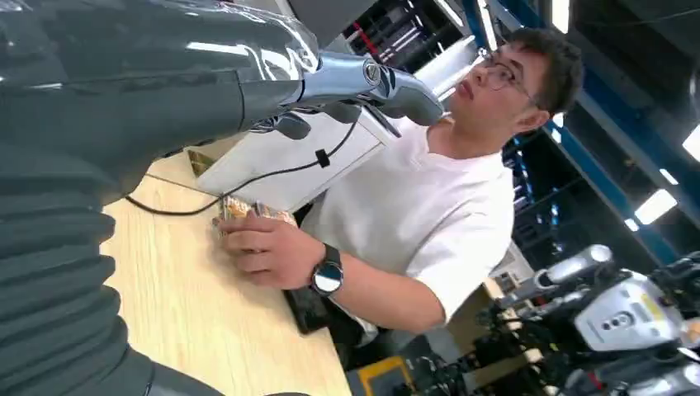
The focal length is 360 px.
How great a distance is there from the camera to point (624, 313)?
1.584m

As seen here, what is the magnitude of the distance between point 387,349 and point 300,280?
0.528m

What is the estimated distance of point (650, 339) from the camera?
60.89 inches

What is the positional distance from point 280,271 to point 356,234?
297mm

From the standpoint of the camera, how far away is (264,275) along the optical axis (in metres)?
0.462

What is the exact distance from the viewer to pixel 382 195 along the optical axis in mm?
725

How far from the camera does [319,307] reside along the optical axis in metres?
0.560

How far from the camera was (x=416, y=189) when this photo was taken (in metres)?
0.706

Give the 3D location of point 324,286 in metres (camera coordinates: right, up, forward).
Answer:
(-0.043, -0.120, 0.487)

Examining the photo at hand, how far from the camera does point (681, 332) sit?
153.3cm

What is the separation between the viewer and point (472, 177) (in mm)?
690

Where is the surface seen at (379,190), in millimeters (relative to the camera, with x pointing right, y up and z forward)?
(48, 18, 727)

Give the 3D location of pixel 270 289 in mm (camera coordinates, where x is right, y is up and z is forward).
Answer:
(-124, -130, 510)

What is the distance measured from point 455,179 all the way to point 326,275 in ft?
1.131

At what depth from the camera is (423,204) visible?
2.287 feet
